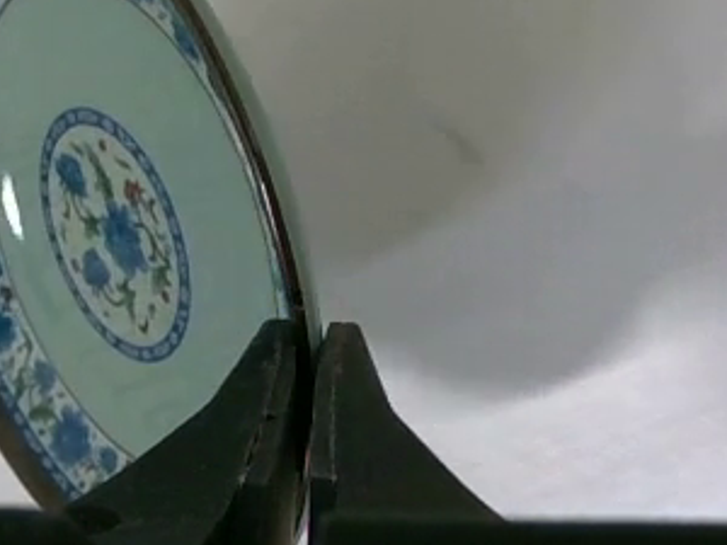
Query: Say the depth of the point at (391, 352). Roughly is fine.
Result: It's 10 inches away.
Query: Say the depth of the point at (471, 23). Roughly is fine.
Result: It's 9 inches away.
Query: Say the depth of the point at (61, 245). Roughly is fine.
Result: It's 8 inches away.
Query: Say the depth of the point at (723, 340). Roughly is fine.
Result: It's 8 inches away.
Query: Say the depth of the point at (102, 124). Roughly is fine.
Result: It's 7 inches away.
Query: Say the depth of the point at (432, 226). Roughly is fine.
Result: It's 10 inches away.
